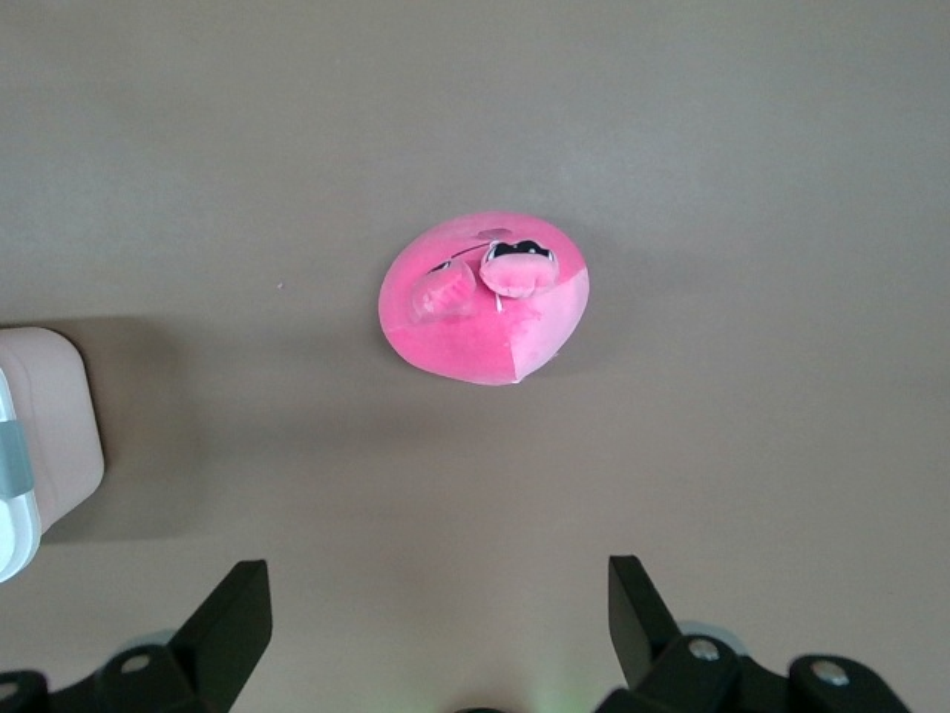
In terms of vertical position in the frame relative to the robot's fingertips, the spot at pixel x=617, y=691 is further down.
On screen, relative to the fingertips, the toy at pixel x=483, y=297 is higher.
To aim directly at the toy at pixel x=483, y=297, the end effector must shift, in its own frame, up.
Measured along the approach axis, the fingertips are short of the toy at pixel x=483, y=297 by 280 mm.
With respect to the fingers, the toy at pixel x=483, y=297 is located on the right.
